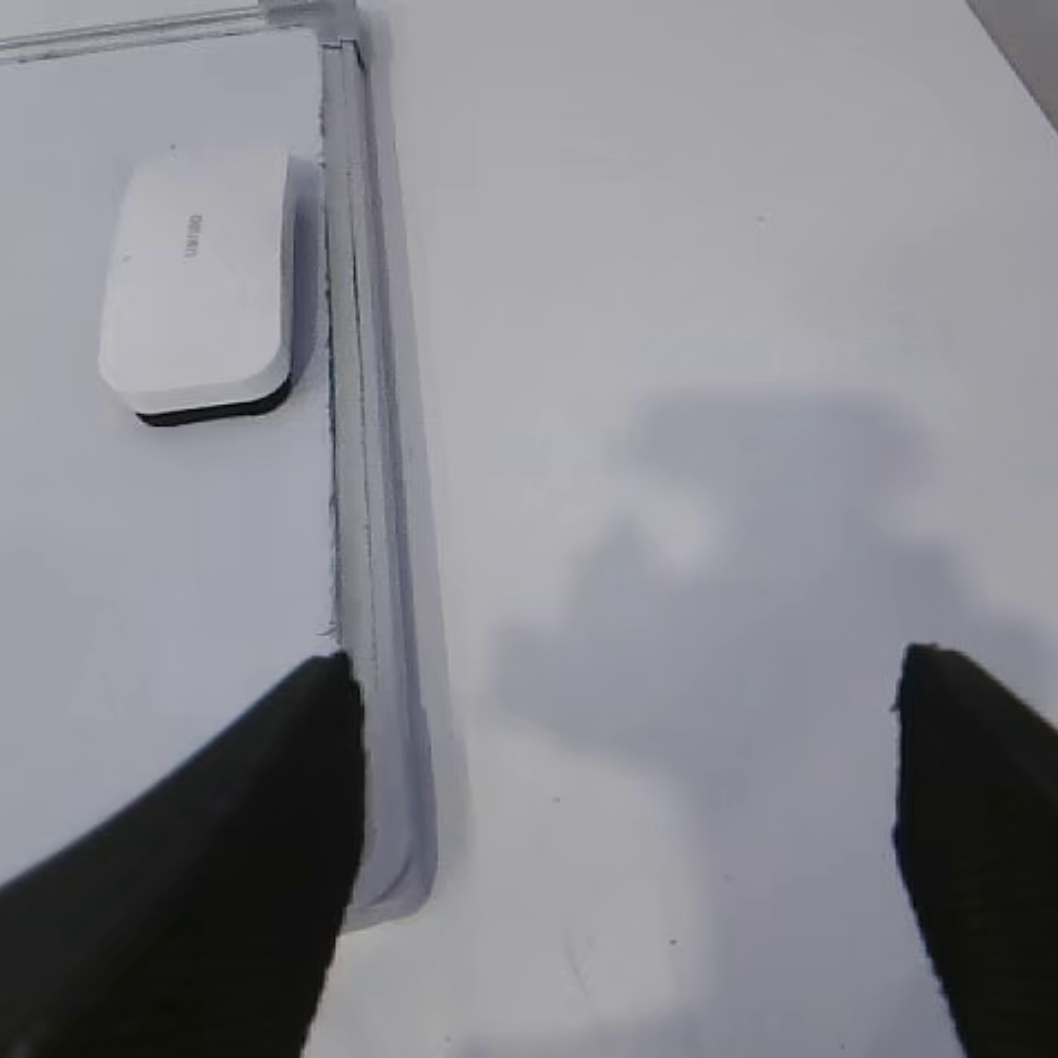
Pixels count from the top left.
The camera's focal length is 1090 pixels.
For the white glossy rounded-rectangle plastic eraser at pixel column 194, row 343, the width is 6.6 cm.
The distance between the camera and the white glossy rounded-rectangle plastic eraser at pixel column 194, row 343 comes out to 38.0 cm.
